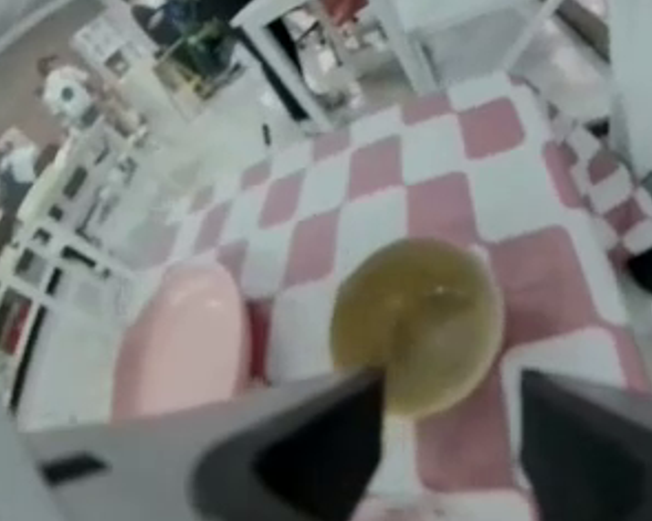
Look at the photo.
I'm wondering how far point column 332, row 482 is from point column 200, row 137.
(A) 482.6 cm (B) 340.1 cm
(B) 340.1 cm

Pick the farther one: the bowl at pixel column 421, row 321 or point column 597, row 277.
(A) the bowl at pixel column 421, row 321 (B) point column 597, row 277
(A) the bowl at pixel column 421, row 321

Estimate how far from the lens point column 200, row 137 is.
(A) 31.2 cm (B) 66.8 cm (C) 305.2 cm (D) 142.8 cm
(C) 305.2 cm

